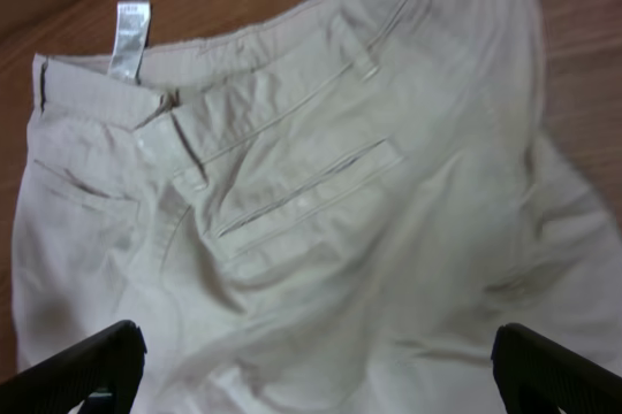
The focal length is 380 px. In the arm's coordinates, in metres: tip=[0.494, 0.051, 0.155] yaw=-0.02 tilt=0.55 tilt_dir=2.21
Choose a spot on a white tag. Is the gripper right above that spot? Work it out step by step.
White tag: pixel (135, 36)
Going straight down, the gripper lands at: (406, 258)
Gap right in the picture ≈ -0.245 m
Gap up in the picture ≈ 0.188 m
Picture right, in the arm's axes = (cos(yaw), sin(yaw)) = (cos(-0.02), sin(-0.02)) = (1.000, -0.020)
Picture up, in the arm's axes = (-sin(yaw), cos(yaw)) = (0.020, 1.000)
Move = gap right · picture right + gap up · picture up = -0.245 · (1.000, -0.020) + 0.188 · (0.020, 1.000) = (-0.241, 0.193) m
New position = tip + move = (0.494, 0.051) + (-0.241, 0.193) = (0.253, 0.244) m
Length of the move = √((-0.241)² + 0.193²) = 0.309 m
Lined up (within 0.02 m)? 0.309 ≥ 0.02, so no
